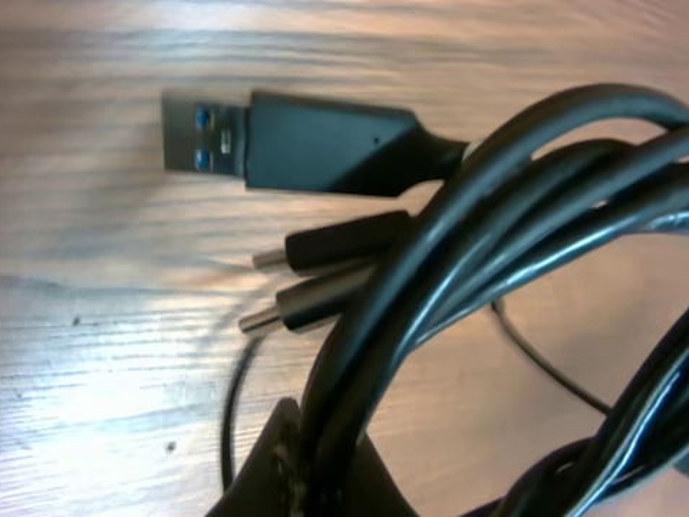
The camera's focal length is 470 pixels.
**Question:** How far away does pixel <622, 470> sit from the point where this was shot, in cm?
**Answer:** 13.0cm.

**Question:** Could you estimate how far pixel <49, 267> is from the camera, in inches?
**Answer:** 6.4in from the camera.

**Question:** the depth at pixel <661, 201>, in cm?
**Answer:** Around 7.9cm.

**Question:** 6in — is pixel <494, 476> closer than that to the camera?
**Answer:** No

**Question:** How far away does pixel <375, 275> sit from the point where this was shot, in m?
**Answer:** Approximately 0.076m.

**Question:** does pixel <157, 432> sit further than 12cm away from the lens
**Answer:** Yes

